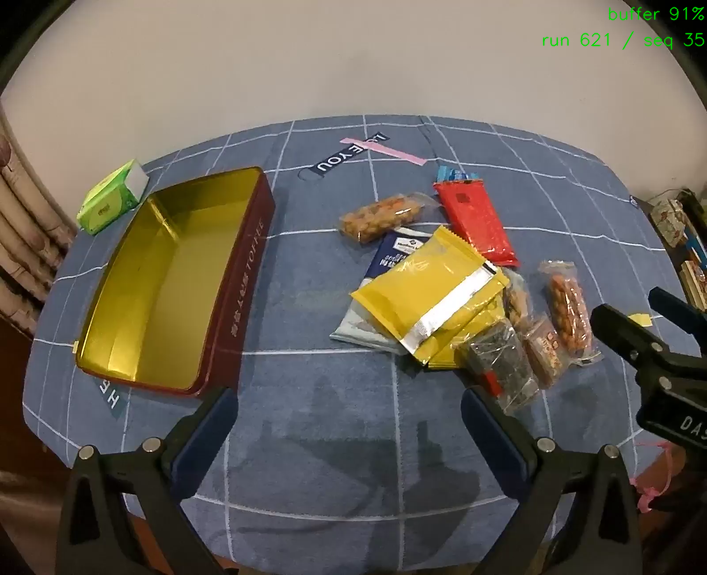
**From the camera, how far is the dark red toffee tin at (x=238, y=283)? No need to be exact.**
20 cm.

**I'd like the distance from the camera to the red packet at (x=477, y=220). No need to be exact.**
23 cm.

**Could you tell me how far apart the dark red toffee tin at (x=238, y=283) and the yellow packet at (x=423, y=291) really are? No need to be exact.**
14 cm.

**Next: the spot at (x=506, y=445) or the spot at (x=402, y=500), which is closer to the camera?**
The spot at (x=506, y=445).

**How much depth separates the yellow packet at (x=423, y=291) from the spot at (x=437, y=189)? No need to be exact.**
8 cm.

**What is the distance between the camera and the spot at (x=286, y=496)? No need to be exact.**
15 cm.

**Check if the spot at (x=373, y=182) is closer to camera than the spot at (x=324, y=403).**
No.

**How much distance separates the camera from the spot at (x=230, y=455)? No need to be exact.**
16 cm.

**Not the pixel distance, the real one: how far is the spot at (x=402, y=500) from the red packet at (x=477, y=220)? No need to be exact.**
25 cm.

